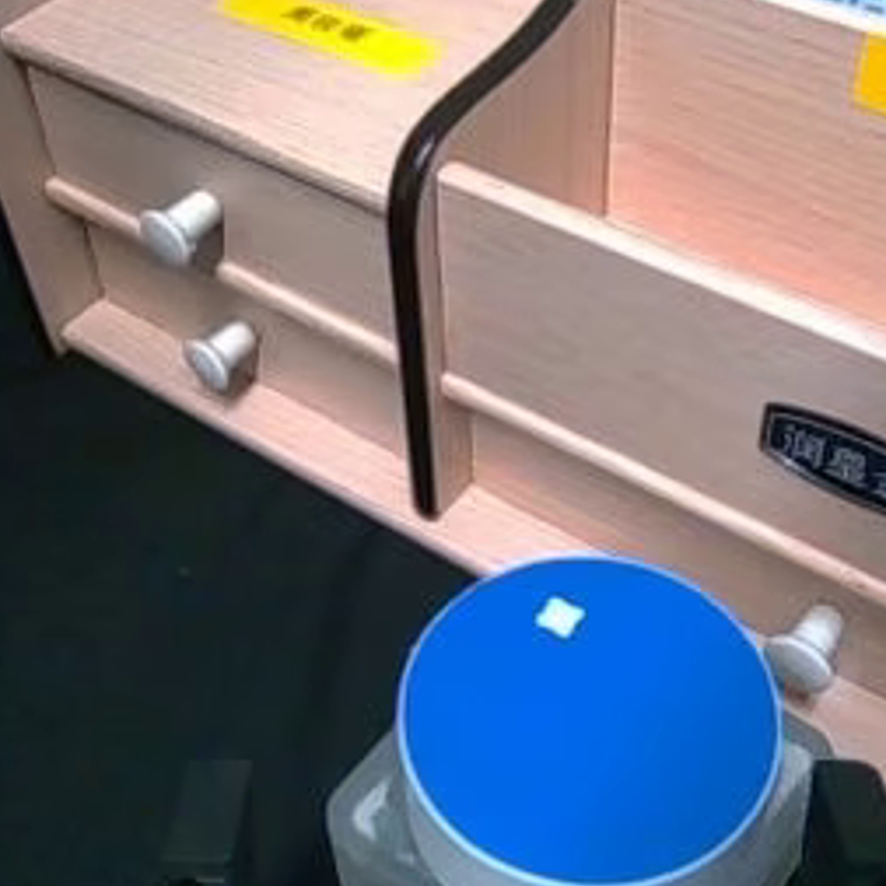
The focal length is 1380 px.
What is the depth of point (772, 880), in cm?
20.5
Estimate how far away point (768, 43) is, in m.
0.239
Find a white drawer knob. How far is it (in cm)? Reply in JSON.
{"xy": [176, 229], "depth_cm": 26.7}
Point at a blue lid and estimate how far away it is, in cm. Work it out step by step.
Position in the image: (590, 709)
Opposite edges: (400, 721), (779, 721)
Span in pixels = 779 − 400 = 379 px
Real span ≈ 5.2 cm
Distance from the camera = focal length × real span / span in pixels = 1380 × 5.2 / 379 = 18.9 cm
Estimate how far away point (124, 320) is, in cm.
32.7
